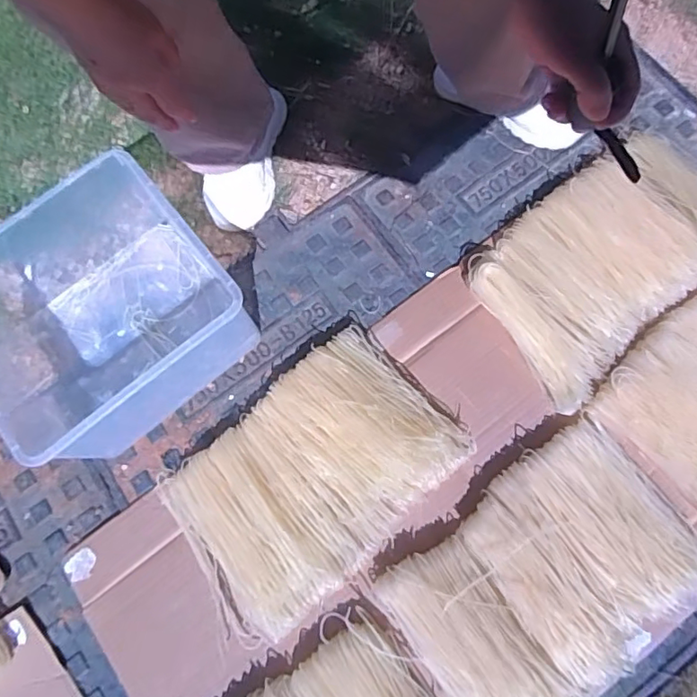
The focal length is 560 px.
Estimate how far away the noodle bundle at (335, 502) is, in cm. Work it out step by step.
Endpoints: (226, 621), (452, 416)
Physical size: about 38.3 cm
Size in the image = sqrt((452 - 226)^2 + (621 - 416)^2) = 305 px
Depth = focal length * physical size / size in the image = 560 * 38.3 / 305 = 70.3 cm
